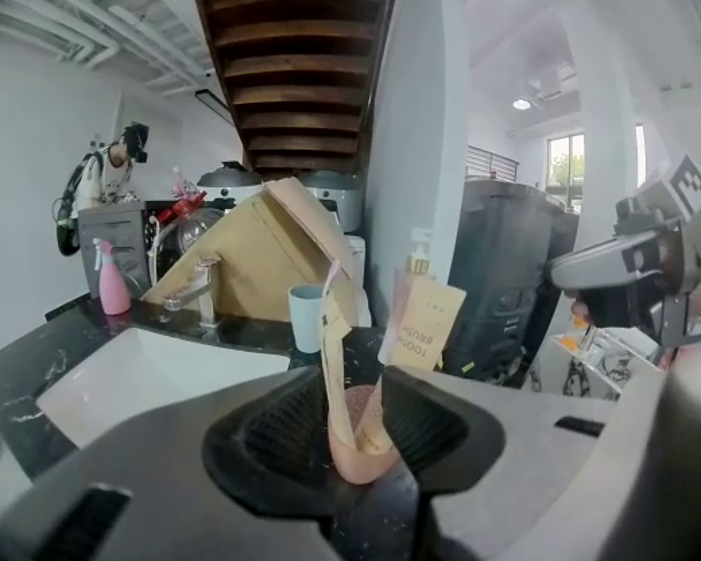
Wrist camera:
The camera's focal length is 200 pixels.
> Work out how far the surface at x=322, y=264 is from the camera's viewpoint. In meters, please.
0.445 m
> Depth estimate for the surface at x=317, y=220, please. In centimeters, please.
47.7 cm
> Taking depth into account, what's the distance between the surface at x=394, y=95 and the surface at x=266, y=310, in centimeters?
164.9 cm
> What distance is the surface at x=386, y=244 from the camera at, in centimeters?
133.9 cm
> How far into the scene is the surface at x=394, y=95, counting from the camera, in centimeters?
113.3 cm
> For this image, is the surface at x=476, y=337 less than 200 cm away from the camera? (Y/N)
Y
